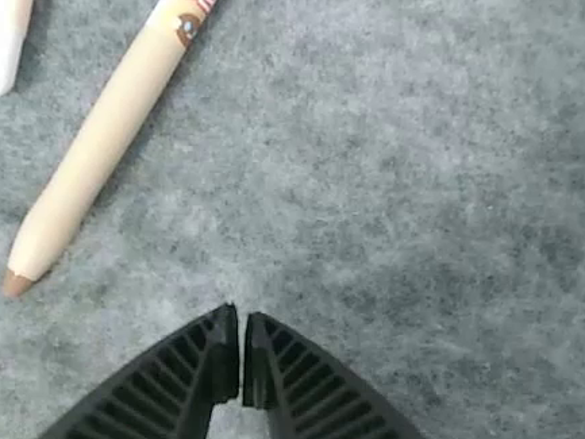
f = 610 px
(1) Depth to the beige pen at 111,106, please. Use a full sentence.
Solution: The depth at the beige pen at 111,106 is 0.151 m.
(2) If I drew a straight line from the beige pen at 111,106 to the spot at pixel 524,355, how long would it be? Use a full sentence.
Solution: The beige pen at 111,106 and the spot at pixel 524,355 sit about 0.117 m from each other.
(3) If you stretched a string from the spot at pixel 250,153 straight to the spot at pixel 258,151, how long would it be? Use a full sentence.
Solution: The spot at pixel 250,153 and the spot at pixel 258,151 sit about 0.002 m from each other.
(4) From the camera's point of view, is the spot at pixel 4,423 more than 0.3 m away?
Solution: No
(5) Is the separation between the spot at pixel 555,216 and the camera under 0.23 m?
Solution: Yes
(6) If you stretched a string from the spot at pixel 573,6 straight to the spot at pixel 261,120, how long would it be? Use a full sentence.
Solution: The spot at pixel 573,6 and the spot at pixel 261,120 sit about 0.080 m from each other.
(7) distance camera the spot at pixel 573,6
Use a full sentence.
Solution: The spot at pixel 573,6 lies at roughly 0.149 m from the camera.
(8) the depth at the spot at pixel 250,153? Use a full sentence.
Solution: From where the picture was taken, the spot at pixel 250,153 is about 0.156 m away.
